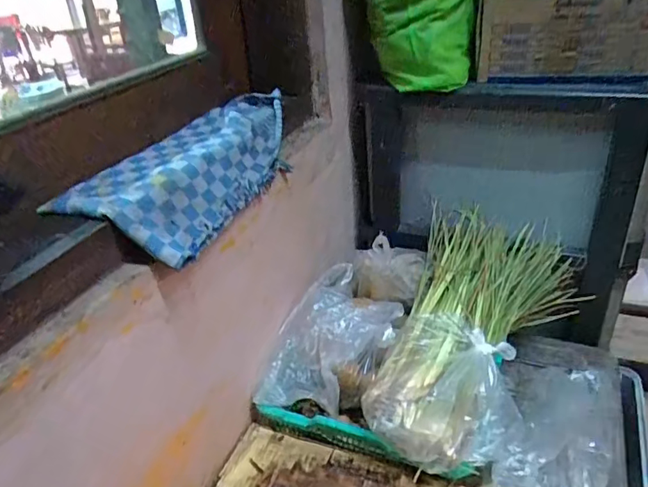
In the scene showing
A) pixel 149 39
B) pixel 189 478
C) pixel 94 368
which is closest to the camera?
pixel 94 368

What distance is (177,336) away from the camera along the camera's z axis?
55.4 centimetres

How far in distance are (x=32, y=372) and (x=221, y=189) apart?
281 mm

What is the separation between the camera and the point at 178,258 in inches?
19.01

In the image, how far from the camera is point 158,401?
53.5 centimetres

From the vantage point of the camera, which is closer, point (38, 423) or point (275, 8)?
point (38, 423)

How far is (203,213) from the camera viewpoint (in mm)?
559

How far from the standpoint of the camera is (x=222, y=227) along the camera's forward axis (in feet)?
1.88

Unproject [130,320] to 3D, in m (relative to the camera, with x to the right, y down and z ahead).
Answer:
(-0.182, 0.072, 0.479)

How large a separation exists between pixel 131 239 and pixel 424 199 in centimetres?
59.7

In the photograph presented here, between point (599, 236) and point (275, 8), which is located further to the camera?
point (599, 236)

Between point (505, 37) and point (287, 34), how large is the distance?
0.32 meters

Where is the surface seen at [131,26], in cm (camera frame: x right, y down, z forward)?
(-67.5, -76.0, 178.6)

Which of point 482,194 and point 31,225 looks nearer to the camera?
point 31,225

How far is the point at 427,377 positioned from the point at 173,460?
0.32 m

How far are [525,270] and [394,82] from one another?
14.65 inches

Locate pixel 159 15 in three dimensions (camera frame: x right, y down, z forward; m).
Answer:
(-0.525, -0.728, 1.628)

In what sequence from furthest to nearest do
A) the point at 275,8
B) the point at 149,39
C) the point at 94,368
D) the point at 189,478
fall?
the point at 149,39
the point at 275,8
the point at 189,478
the point at 94,368

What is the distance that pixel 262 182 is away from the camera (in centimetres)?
64.8

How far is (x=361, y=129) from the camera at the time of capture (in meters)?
0.91

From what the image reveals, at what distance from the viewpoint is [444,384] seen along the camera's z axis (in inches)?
25.00

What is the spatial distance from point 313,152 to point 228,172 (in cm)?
22.5

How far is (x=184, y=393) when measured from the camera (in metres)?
0.57
